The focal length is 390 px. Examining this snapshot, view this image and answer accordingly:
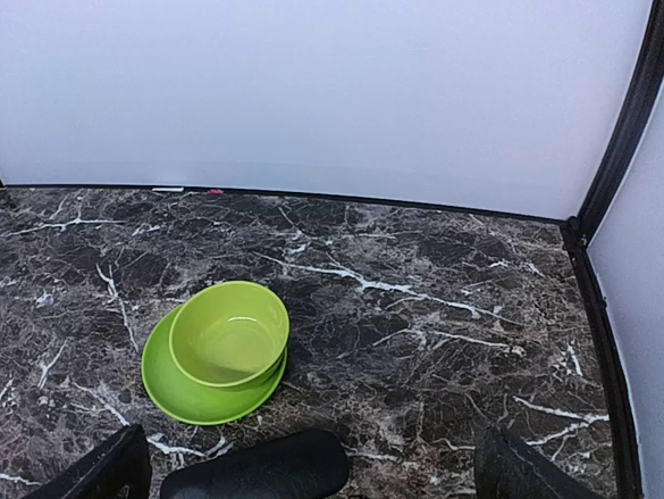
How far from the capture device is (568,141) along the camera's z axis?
46.4cm

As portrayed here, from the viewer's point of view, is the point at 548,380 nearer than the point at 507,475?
No

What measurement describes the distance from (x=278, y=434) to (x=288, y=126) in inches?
15.19

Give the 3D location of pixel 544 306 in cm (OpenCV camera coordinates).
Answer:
(25.4, 6.6, 41.6)

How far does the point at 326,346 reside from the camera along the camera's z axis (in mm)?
390

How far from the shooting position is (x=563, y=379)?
34.9 cm

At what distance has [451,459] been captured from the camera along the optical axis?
0.992ft

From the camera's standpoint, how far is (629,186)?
1.442 feet

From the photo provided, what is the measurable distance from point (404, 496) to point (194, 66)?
0.546 metres

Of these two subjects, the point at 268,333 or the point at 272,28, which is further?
the point at 272,28

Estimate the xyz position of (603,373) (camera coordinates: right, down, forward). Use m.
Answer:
(0.311, 0.138, 0.356)

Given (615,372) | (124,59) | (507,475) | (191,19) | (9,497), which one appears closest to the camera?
(507,475)

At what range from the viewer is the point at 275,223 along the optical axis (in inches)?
20.55

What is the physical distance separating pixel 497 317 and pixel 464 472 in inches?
7.05

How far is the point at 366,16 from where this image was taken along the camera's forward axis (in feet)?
1.297

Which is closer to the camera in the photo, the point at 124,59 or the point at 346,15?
the point at 346,15

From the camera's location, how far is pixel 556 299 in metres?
0.423

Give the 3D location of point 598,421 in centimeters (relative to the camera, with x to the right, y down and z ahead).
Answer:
(27.8, 17.3, 31.1)

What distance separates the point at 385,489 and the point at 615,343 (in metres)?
0.371

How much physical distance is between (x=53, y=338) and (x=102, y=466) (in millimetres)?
435

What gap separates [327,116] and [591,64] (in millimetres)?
360

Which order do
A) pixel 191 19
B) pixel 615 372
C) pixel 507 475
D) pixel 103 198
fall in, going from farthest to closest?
pixel 103 198 → pixel 191 19 → pixel 615 372 → pixel 507 475

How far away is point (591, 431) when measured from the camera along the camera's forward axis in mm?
304
